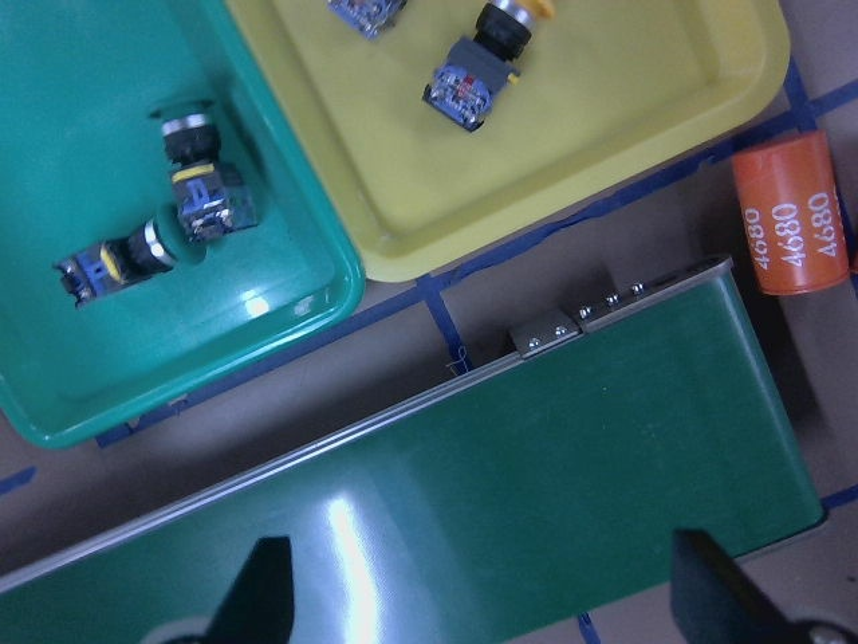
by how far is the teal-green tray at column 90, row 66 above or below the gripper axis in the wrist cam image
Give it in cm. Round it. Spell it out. up eighteen centimetres
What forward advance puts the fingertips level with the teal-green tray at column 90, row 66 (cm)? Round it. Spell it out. twenty-two centimetres
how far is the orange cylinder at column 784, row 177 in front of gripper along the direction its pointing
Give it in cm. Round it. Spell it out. eighteen centimetres
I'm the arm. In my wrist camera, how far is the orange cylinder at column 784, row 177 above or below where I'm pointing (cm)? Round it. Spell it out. up eleven centimetres
